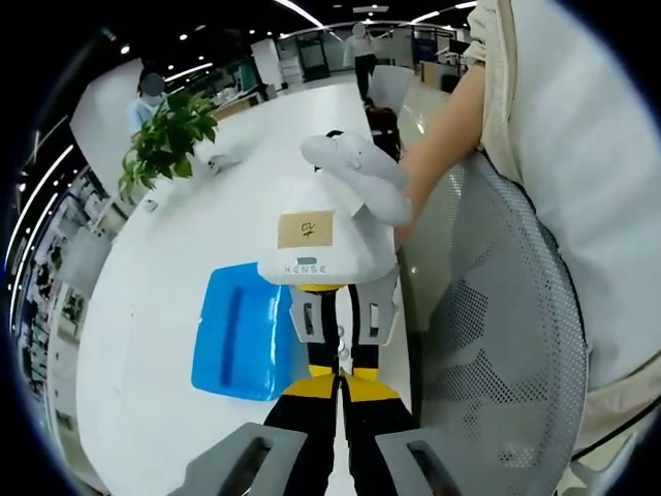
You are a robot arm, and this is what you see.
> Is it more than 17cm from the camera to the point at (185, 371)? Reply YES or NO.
YES.
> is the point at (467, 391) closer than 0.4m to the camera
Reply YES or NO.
YES.
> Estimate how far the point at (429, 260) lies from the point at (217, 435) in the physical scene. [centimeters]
38.8cm.
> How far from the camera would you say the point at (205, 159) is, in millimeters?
712mm.
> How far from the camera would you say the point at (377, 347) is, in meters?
0.160m.
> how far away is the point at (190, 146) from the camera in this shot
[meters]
0.441m.
